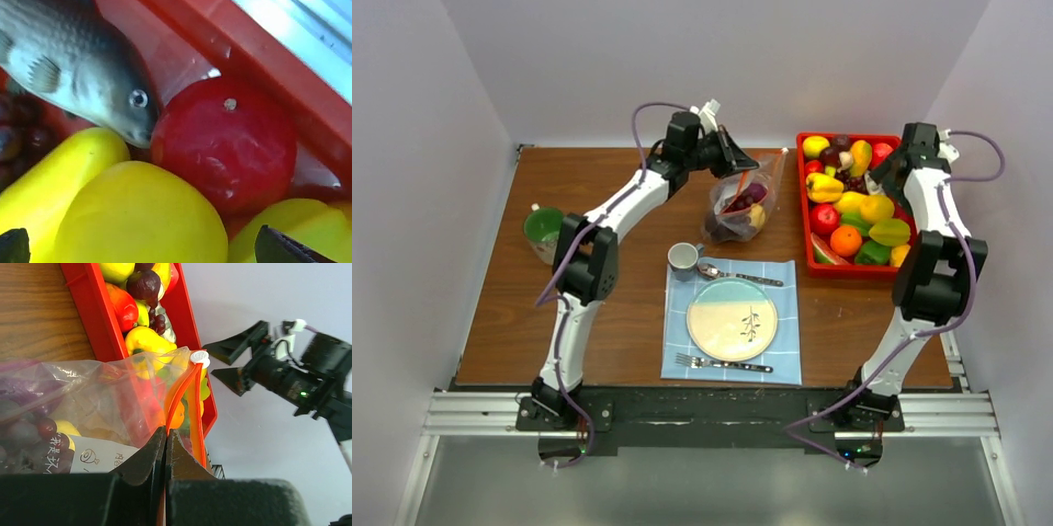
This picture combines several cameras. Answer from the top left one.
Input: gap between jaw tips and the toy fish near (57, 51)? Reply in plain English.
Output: From the fingertips, the distance to the toy fish near (57, 51) comes to 13 centimetres.
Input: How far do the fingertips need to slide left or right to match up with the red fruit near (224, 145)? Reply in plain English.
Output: The lateral offset of the red fruit near (224, 145) from the gripper fingertips is 4 centimetres to the right.
